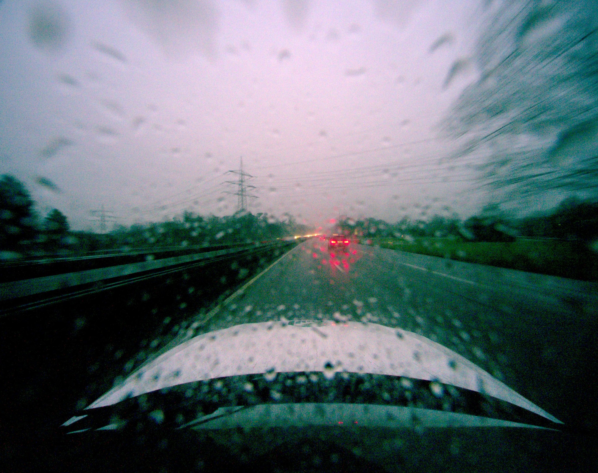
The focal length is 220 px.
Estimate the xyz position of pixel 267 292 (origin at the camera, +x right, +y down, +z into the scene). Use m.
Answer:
(-0.99, 1.56, 6.18)

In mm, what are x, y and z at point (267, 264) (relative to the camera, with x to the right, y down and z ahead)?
(-2014, 1604, 12589)

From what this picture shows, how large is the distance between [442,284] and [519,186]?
15601mm

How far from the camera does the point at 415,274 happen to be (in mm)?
8558

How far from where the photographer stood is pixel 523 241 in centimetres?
4402

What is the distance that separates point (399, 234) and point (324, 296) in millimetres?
24879

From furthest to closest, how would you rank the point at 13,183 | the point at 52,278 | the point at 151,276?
the point at 13,183, the point at 151,276, the point at 52,278

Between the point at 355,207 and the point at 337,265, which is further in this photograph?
the point at 355,207

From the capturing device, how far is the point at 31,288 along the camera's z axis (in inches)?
119

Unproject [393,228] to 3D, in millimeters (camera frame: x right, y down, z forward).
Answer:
(11300, -794, 28178)

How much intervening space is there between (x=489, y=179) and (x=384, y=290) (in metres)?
14.2

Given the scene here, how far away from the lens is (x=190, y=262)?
7.10 m

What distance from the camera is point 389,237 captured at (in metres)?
28.3

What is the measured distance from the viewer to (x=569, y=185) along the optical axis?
1327cm

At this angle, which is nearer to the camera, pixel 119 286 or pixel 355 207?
pixel 119 286

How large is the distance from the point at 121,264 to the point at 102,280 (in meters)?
0.79

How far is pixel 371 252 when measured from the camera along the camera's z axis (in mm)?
51198

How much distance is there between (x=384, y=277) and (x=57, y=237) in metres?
90.4

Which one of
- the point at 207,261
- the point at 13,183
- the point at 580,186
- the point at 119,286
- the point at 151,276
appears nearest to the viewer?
the point at 119,286

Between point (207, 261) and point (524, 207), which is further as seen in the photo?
point (524, 207)

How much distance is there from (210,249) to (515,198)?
60.6 feet

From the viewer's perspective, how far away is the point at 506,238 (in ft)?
156

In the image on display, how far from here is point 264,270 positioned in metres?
10.3
